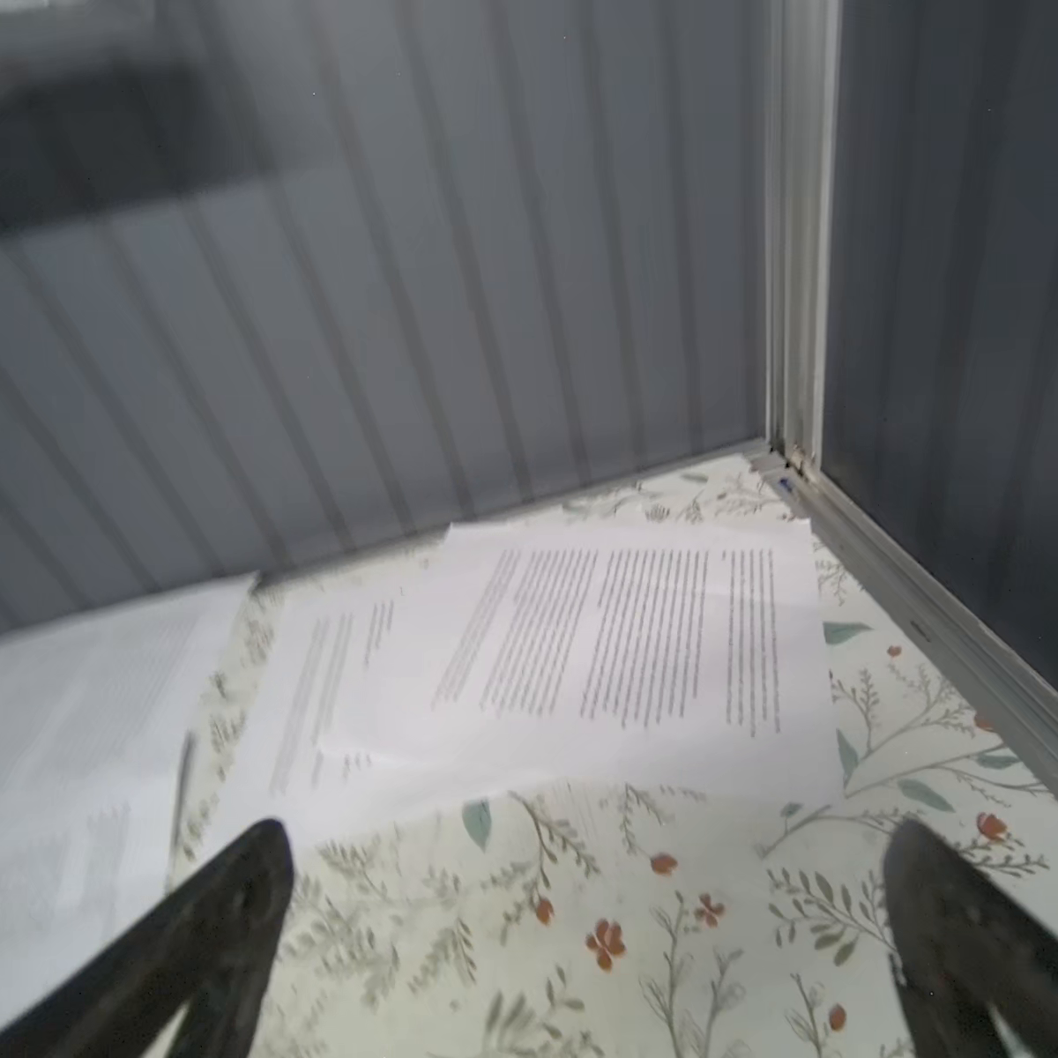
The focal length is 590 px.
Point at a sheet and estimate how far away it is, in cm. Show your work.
Pixel: (617, 651)
Endpoints: (379, 663), (826, 663)
Size in the image = 826 - 379 = 447 px
True size: about 28.8 cm
Distance = focal length * true size / size in the image = 590 * 28.8 / 447 = 38.0 cm
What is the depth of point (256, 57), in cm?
36.7
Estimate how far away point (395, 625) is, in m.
0.435
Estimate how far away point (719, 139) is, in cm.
44.5
